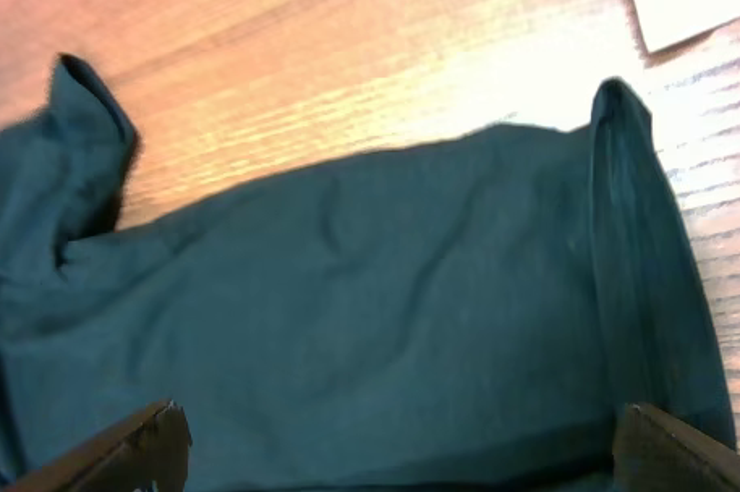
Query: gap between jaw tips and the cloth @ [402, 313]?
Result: Estimated at 6.9 inches.
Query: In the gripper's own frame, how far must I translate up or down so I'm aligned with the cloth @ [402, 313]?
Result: Move 3.0 inches down.
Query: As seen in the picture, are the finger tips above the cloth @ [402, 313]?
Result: No.
